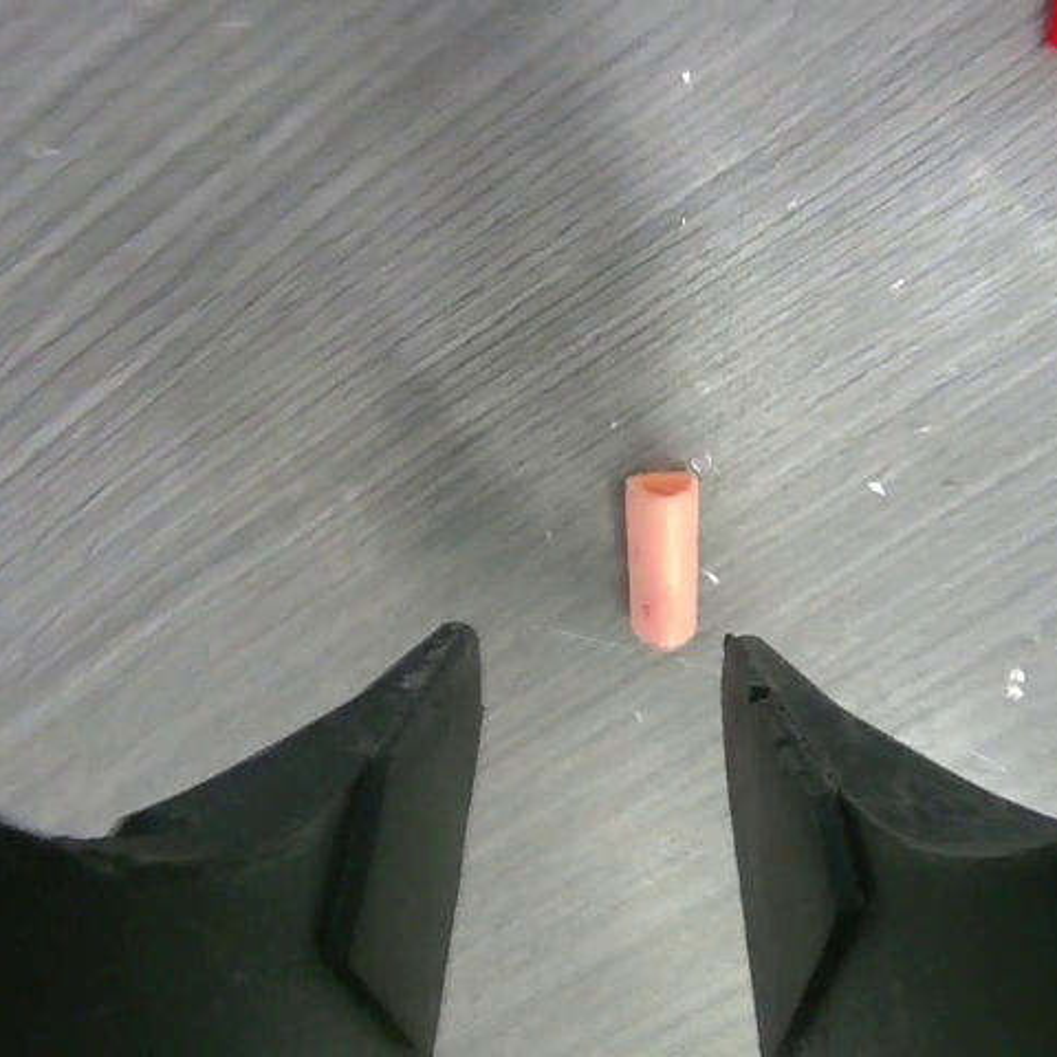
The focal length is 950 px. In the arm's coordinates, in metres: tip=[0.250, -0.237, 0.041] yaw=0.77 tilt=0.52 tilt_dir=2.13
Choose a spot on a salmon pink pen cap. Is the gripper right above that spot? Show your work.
Salmon pink pen cap: at (663, 494)
Spot straight below the gripper: (582, 574)
Error right in the picture ≈ 0.014 m
Error up in the picture ≈ 0.019 m
Picture right, in the arm's axes = (cos(yaw), sin(yaw)) = (cos(0.77), sin(0.77)) = (0.718, 0.696)
Picture up, in the arm's axes = (-sin(yaw), cos(yaw)) = (-0.696, 0.718)
Move = error right × picture right + error up × picture up = 0.014 × (0.718, 0.696) + 0.019 × (-0.696, 0.718) = (-0.003, 0.023) m
Goal = tip + move = (0.250, -0.237) + (-0.003, 0.023) = (0.247, -0.214) m
Length of the move = √((-0.003)² + 0.023²) = 0.023 m
Lined up (within 0.02 m)? 0.023 ≥ 0.02, so no
